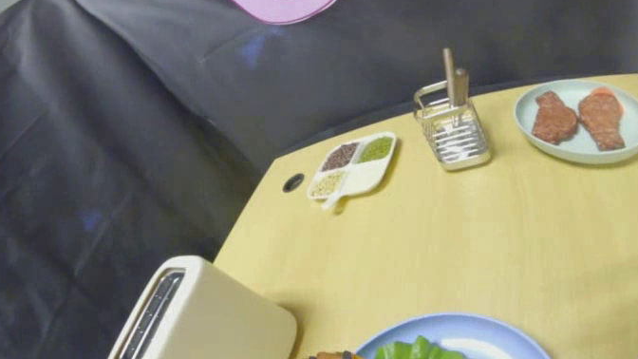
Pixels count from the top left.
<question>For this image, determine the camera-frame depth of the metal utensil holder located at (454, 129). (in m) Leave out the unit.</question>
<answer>0.366</answer>
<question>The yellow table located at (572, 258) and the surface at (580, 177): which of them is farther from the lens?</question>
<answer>surface at (580, 177)</answer>
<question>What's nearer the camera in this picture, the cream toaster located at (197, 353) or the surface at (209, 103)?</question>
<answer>cream toaster located at (197, 353)</answer>
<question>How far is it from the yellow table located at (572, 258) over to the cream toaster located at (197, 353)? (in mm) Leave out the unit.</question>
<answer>367</answer>
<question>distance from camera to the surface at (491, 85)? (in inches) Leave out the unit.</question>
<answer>21.8</answer>
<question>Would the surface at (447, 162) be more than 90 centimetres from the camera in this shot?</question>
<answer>No</answer>
